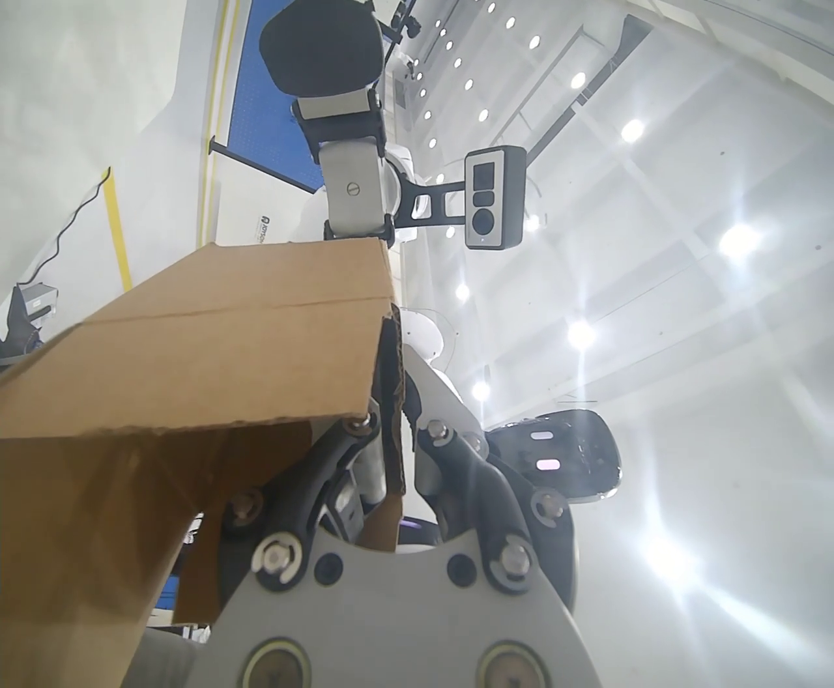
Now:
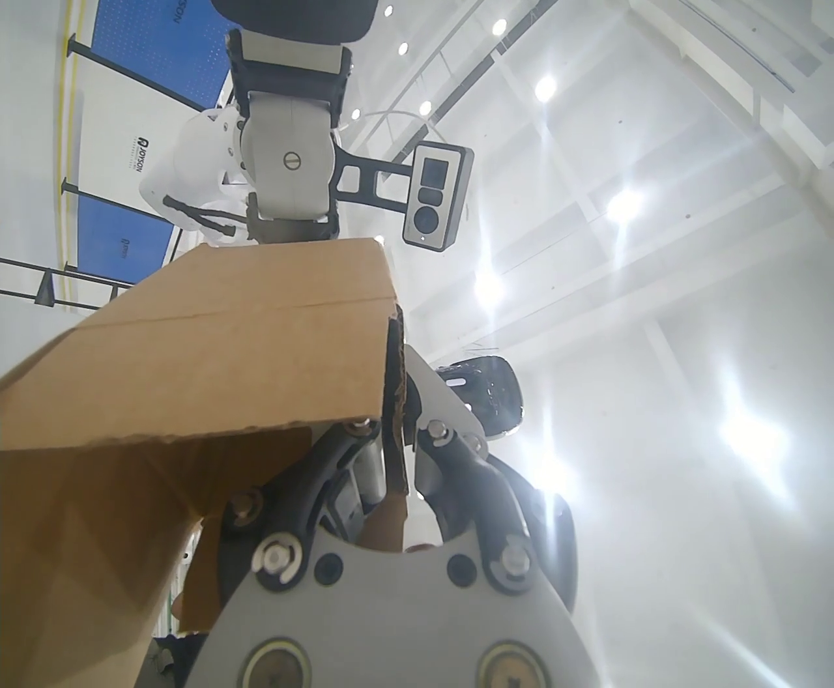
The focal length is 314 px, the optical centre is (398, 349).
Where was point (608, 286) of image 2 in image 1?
[730, 329]
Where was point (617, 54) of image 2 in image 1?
[709, 87]
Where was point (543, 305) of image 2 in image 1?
[649, 353]
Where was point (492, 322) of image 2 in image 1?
[588, 372]
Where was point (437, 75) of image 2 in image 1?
[517, 133]
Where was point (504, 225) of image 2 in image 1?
[597, 268]
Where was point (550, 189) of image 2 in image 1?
[647, 228]
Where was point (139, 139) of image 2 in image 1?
[263, 217]
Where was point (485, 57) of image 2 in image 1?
[566, 110]
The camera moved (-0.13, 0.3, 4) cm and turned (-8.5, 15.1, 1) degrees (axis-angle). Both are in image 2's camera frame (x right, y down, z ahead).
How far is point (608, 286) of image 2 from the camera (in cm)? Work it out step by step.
In image 1: (730, 329)
Lens distortion: too large to triangulate
Depth ≈ 393.7 cm
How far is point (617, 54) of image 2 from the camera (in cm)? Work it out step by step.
In image 1: (709, 87)
Lens distortion: too large to triangulate
Depth ≈ 351.9 cm
